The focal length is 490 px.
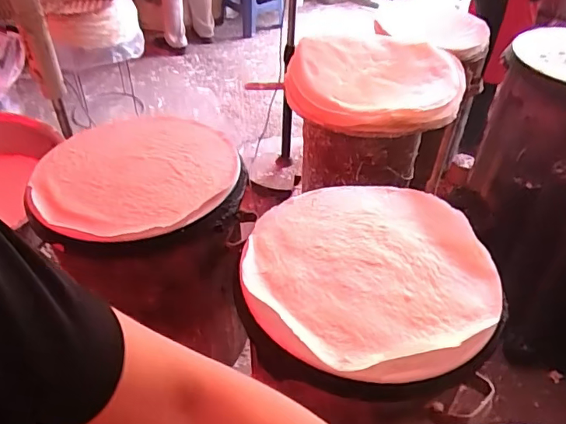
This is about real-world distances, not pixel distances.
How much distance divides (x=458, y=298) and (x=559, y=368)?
0.939m

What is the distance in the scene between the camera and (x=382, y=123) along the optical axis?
1.004 metres

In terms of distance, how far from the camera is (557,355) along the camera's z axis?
1391mm

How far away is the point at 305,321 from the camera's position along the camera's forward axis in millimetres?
657

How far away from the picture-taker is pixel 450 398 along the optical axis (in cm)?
70.5

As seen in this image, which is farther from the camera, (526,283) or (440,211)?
(526,283)

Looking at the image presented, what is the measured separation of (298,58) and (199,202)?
0.439m

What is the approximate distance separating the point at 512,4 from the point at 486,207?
1.116 meters

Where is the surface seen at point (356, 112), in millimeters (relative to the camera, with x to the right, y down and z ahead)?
(153, -207, 1020)

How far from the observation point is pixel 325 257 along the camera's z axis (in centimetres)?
74.0

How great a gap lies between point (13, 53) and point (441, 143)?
1.837 m

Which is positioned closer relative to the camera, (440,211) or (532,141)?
(440,211)

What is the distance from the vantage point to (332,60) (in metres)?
1.146

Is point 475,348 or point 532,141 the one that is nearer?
point 475,348

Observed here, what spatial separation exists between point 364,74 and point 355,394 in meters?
0.775

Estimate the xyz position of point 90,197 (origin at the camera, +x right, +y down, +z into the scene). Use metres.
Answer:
(-0.341, -0.025, 0.867)

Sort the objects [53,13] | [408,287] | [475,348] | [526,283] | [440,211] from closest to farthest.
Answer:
1. [475,348]
2. [408,287]
3. [440,211]
4. [526,283]
5. [53,13]

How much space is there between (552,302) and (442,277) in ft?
2.742

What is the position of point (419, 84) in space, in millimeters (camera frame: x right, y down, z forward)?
(311, -292, 1116)

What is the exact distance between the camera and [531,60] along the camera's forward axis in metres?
1.353

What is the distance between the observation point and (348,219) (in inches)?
32.21

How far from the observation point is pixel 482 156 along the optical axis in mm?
1597

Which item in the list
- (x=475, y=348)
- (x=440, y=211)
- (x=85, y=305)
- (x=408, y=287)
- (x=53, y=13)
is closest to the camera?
(x=85, y=305)
